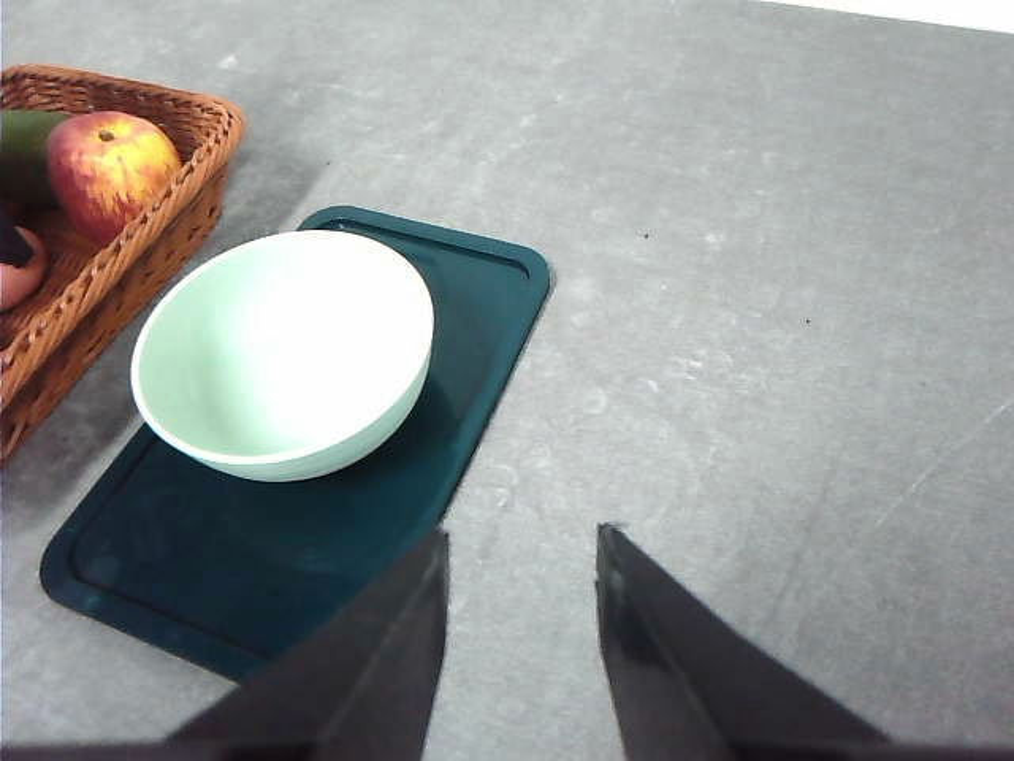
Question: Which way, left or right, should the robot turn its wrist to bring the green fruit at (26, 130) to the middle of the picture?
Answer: left

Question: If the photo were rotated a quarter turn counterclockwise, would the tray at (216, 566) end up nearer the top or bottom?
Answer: bottom

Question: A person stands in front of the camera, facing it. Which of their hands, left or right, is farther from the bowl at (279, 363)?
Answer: left

